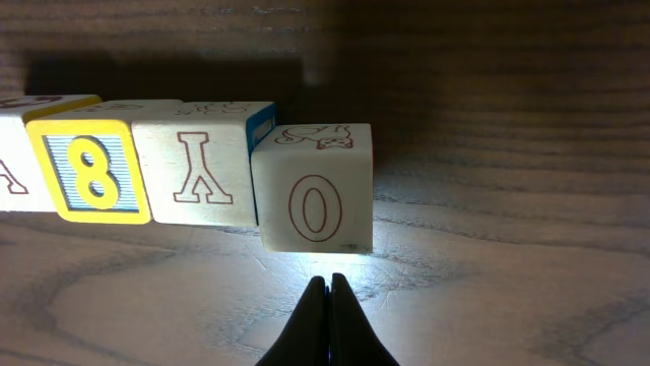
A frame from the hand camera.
Prompt: 24 centimetres — is the spot at pixel (640, 228) closer than that to the camera?
Response: yes

Prompt: Camera-to-spot at pixel (315, 111) range?
Response: 10.4 centimetres

Prompt: Depth order question: does the spot at pixel (306, 115) come after the spot at pixel (365, 351) going away from the camera?
Response: yes

Prompt: Report the depth value at the spot at pixel (632, 48).
Response: 8.8 centimetres

Prompt: At what distance from the camera does the spot at pixel (233, 133) appear?
Response: 7.9 centimetres

Prompt: the spot at pixel (143, 115) further than 5 centimetres from cam
Response: yes

Prompt: Calculate the distance from the spot at pixel (233, 133) to the spot at pixel (365, 351).
Response: 5.5 centimetres

